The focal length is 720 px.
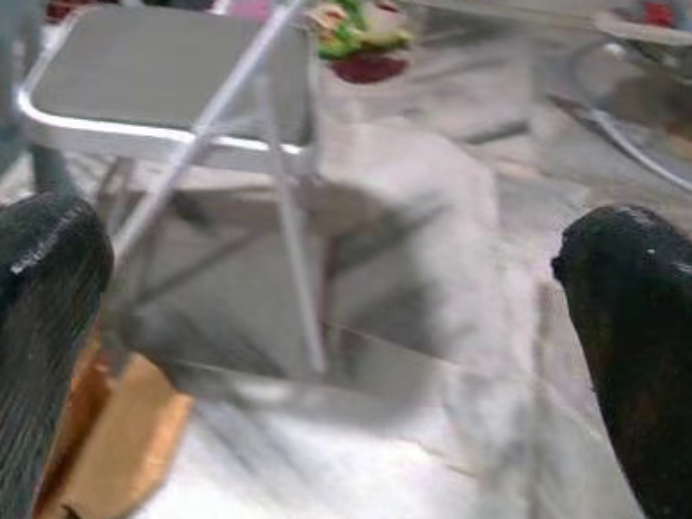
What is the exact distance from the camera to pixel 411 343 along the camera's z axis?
1.131 meters

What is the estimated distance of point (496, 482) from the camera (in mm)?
988

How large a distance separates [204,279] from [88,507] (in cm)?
43.4

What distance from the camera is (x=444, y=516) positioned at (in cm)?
93.9

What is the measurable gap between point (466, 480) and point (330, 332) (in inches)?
11.25

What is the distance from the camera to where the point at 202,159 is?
806 mm

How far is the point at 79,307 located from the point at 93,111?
30.63 inches

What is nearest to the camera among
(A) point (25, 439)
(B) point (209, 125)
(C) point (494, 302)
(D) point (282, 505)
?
(A) point (25, 439)

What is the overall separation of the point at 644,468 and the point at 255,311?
105.2cm

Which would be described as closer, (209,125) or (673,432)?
(673,432)

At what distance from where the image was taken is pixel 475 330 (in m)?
1.173

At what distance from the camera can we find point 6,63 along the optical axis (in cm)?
85.5

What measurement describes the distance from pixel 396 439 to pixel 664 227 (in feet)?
3.106

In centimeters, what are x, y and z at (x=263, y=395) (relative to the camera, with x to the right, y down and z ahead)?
(-11.7, 18.8, 101.4)

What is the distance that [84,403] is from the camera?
34.34 inches

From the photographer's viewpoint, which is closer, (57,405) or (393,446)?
(57,405)

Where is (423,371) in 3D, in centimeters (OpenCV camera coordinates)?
(11.2, 16.4, 109.5)

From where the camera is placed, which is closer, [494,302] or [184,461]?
[184,461]

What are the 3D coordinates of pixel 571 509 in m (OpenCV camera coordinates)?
(0.286, 0.318, 0.982)

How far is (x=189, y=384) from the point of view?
1005 millimetres

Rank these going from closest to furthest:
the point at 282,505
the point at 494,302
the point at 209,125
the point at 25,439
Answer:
the point at 25,439
the point at 209,125
the point at 282,505
the point at 494,302

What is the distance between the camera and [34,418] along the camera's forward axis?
77 mm
